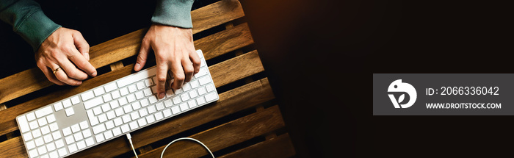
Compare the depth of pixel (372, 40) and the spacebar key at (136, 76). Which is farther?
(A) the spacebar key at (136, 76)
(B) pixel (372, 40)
B
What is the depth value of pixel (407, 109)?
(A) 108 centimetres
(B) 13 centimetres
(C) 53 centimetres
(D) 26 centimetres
A
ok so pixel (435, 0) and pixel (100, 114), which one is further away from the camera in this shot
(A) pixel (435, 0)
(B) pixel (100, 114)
A
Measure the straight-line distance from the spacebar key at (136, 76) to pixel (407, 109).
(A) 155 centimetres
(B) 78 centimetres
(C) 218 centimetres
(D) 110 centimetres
B
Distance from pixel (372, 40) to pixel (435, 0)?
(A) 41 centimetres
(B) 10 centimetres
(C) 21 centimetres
C
